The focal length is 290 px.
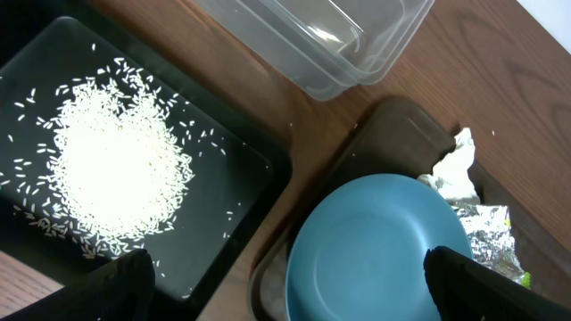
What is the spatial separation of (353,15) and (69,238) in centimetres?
37.7

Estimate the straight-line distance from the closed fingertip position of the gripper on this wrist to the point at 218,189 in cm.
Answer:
20.1

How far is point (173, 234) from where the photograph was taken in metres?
0.27

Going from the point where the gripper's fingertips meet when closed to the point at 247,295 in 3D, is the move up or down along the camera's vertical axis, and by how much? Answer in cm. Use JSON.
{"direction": "down", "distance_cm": 9.8}

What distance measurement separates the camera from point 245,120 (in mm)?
279

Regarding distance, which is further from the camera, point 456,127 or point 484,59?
point 484,59

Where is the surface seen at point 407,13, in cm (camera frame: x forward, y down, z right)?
(27.6, -14.1, 11.4)

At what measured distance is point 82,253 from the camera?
24.8 centimetres

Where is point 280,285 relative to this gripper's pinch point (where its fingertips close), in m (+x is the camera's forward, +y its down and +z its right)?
(0.196, 0.092, -0.007)

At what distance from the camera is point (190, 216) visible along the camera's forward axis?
0.28m

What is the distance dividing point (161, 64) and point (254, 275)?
21.9 centimetres

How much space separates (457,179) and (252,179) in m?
0.24

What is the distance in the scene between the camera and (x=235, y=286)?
280 millimetres

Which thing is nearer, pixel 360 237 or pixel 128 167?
pixel 128 167

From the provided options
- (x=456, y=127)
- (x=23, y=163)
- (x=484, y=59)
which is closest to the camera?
(x=23, y=163)

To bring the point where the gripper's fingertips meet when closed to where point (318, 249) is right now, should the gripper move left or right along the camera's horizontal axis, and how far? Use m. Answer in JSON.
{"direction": "right", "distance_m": 0.032}

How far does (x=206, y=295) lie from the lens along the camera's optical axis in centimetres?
26.7

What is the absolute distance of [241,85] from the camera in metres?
0.30

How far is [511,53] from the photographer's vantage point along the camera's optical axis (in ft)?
1.38

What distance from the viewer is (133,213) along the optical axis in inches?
10.29

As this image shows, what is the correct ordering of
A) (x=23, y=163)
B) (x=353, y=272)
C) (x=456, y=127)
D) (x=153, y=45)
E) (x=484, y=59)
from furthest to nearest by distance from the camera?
1. (x=484, y=59)
2. (x=456, y=127)
3. (x=353, y=272)
4. (x=153, y=45)
5. (x=23, y=163)

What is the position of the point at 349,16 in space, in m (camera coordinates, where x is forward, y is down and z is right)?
(0.349, -0.175, 0.074)

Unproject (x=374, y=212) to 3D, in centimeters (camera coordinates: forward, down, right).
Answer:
(31.9, 5.7, 9.5)

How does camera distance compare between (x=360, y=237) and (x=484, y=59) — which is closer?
(x=360, y=237)

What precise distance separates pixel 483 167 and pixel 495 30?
205 millimetres

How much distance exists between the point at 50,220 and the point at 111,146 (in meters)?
0.08

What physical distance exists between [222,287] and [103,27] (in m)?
0.27
